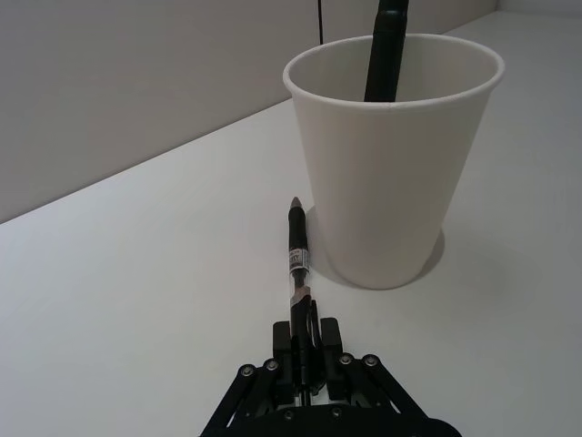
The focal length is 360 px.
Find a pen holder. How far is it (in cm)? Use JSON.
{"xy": [385, 161], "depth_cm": 13.8}
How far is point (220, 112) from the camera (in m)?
0.382
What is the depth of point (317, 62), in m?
0.177
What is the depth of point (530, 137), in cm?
30.4
